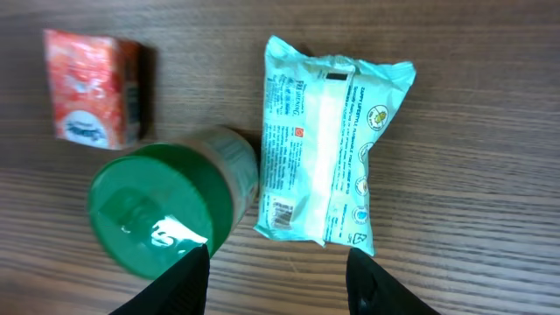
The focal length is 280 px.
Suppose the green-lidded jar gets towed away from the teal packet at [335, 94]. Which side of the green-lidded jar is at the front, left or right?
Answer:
Left.
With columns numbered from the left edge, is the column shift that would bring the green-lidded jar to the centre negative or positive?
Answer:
Positive.
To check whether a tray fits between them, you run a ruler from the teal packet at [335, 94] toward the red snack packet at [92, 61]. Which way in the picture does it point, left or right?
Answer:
Left.
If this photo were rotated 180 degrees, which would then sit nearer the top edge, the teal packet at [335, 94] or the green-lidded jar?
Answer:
The green-lidded jar.
